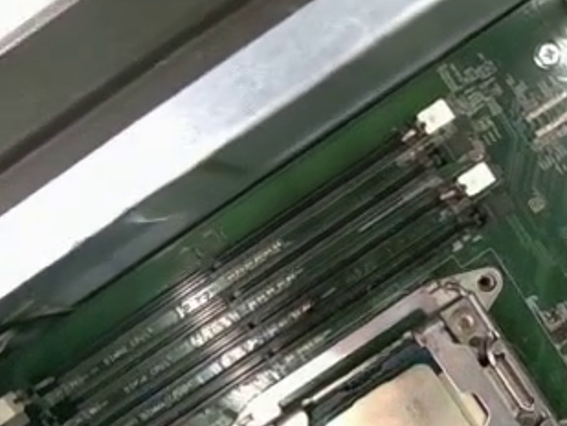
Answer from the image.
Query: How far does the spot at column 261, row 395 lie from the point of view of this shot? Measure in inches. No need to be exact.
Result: Around 9 in.
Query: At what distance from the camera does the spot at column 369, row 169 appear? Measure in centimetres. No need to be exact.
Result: Roughly 22 cm.
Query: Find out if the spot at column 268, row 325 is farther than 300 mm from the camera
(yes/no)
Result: no
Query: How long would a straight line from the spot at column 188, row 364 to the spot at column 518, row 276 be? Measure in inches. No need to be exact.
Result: 4 in or so.
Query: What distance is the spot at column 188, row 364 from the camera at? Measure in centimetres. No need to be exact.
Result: Estimated at 23 cm.
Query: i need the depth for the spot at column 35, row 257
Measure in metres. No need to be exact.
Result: I'd estimate 0.07 m.
